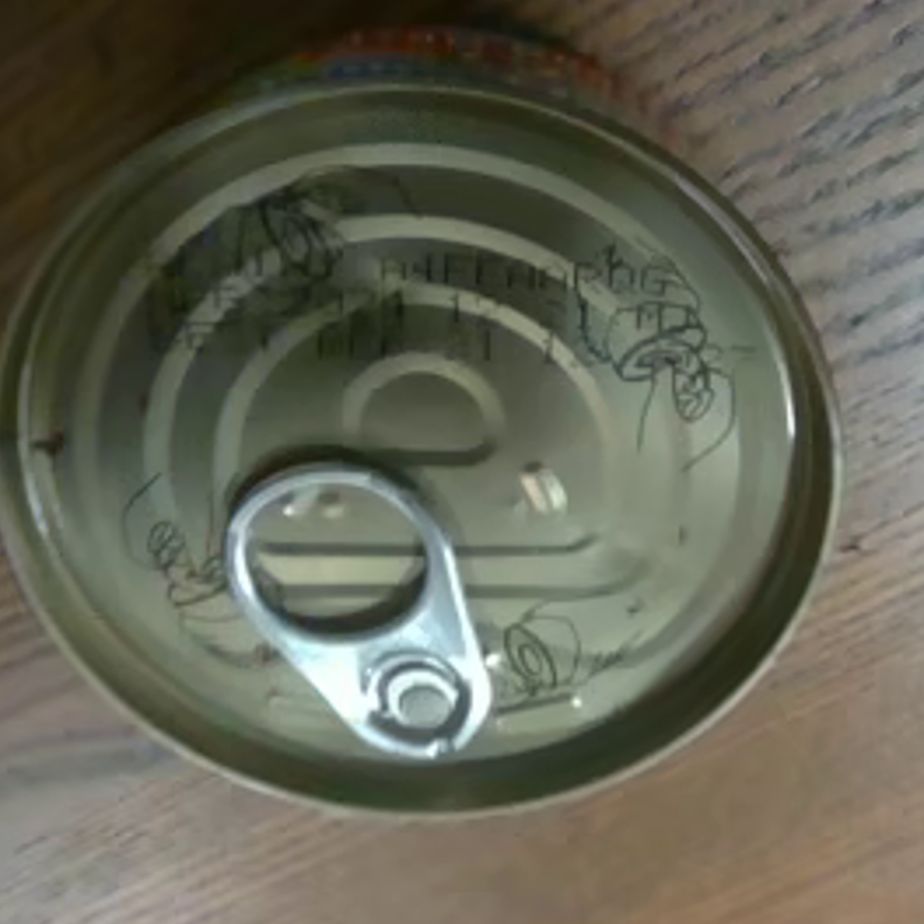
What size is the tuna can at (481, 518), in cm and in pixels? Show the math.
Actual size ≈ 7.5 cm
Edges: (137, 155), (686, 734)
Size in the image = √((686 − 137)² + (734 − 155)²) = 798 px
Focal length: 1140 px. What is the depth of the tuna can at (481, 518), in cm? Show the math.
Distance from the camera = focal length × actual size ÷ size in the image = 1140 × 7.5 ÷ 798 = 10.7 cm
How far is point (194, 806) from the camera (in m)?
0.16
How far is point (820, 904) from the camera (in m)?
0.18
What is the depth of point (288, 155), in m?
0.09
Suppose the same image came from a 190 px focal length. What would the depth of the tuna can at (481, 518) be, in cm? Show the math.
Distance from the camera = focal length × actual size ÷ size in the image = 190 × 7.5 ÷ 798 = 1.8 cm
